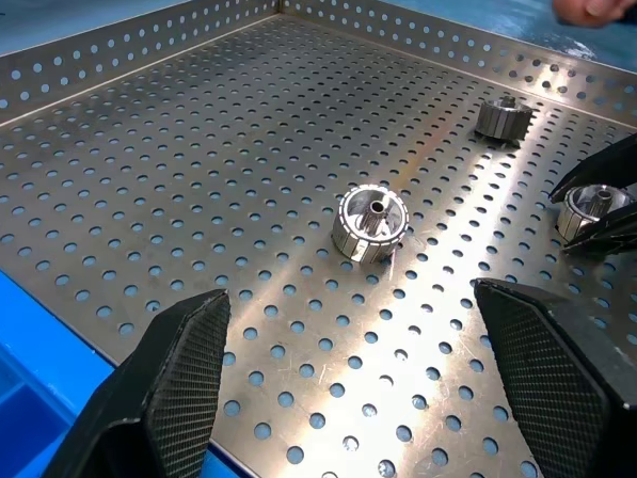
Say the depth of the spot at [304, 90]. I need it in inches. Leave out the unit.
15.6
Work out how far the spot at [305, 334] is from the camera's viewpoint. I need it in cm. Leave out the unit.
21.4
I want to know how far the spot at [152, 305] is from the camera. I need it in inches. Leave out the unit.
8.8
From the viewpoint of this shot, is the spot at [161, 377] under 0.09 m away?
yes
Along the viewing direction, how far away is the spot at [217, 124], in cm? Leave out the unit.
34.0
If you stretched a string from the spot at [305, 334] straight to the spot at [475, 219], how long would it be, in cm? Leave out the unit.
15.0
